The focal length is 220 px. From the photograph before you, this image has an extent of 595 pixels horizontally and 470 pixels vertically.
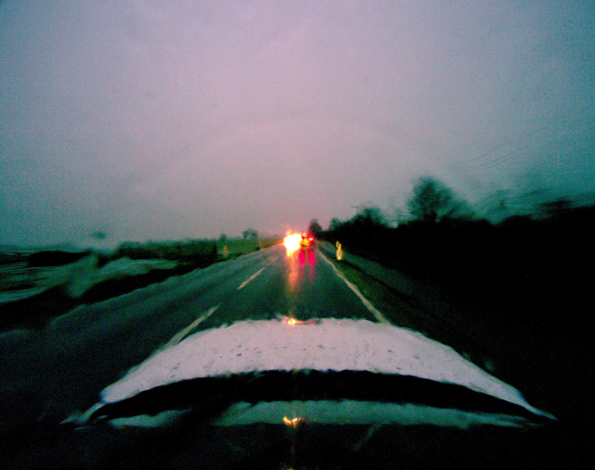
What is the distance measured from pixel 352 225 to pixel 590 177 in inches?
898

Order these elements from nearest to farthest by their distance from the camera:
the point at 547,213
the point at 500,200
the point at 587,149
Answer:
the point at 587,149 → the point at 547,213 → the point at 500,200

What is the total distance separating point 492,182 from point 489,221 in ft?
4.43

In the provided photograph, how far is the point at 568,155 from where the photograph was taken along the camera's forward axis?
16.5ft

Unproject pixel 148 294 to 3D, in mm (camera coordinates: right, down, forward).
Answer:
(-4539, 1781, 6584)

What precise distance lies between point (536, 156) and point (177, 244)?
64.2 feet

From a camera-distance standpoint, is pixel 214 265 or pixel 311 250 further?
pixel 311 250

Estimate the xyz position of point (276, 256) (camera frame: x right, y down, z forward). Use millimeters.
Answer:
(-1795, 1637, 16048)

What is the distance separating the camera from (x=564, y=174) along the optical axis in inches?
210

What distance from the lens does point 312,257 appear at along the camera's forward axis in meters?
24.4

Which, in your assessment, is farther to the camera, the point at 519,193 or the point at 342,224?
the point at 342,224

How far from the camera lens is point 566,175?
539 centimetres

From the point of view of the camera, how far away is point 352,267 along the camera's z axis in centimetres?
1116

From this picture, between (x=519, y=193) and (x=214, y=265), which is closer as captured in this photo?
(x=519, y=193)

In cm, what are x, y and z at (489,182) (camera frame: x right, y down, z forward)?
(663, -178, 784)

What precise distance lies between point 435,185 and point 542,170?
12.9 m

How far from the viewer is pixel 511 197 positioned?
5.90m

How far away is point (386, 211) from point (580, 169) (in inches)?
496

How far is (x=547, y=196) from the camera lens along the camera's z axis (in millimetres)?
5764

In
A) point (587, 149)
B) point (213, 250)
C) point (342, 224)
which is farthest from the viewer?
point (342, 224)

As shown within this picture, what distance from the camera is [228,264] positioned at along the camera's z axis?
17.7m

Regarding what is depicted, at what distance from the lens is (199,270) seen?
37.3ft

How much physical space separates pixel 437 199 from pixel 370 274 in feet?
37.8
